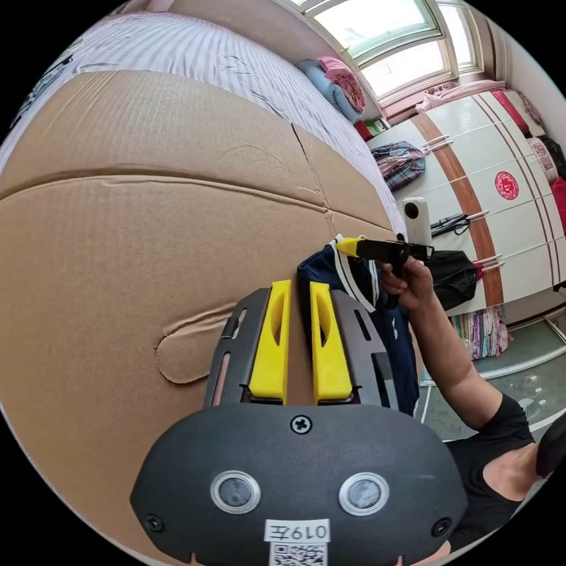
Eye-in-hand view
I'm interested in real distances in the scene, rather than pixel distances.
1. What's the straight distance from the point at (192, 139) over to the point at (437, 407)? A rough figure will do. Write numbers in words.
three hundred thirty-one centimetres
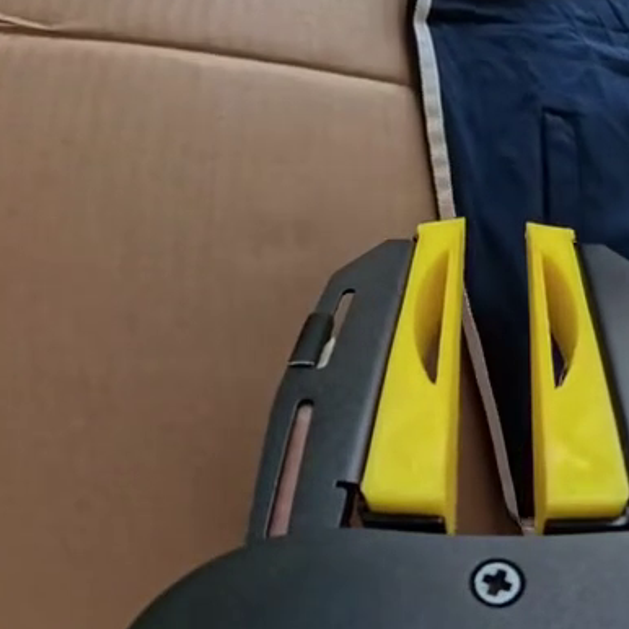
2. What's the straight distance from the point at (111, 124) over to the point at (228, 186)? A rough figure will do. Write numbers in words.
eight centimetres
